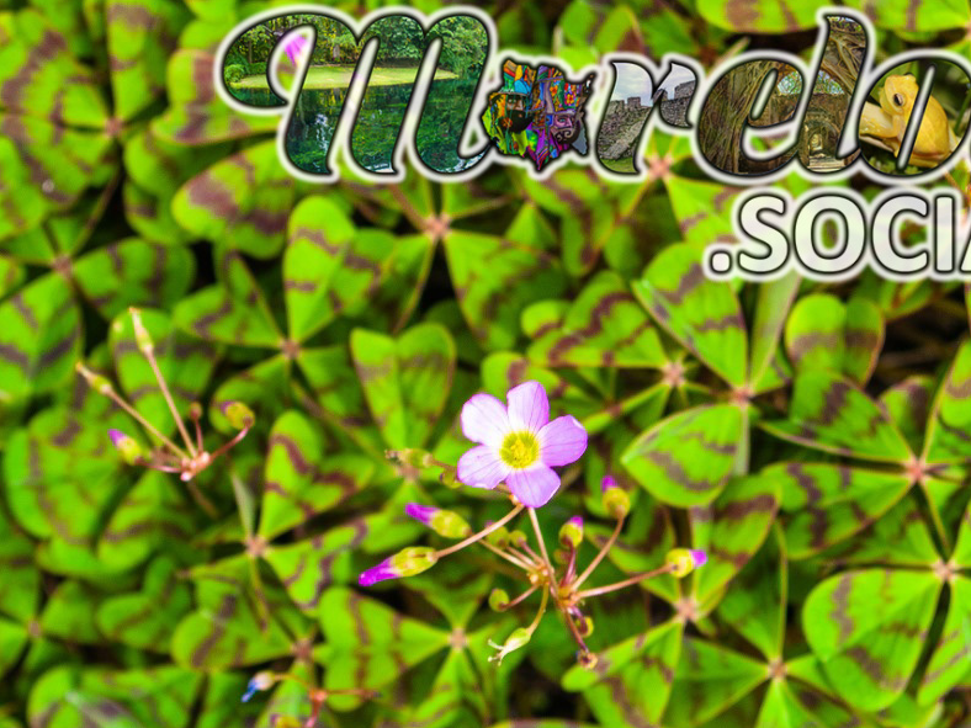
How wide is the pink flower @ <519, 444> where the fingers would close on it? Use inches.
About 0.7 in across.

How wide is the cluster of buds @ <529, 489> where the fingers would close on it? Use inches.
About 1.6 in across.

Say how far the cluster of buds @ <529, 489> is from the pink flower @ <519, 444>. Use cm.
About 1.0 cm.

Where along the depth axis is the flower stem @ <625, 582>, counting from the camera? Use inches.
Roughly 9.1 in.

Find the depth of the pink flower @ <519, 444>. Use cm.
It's about 20.9 cm away.

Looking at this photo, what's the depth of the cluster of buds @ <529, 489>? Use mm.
Roughly 202 mm.

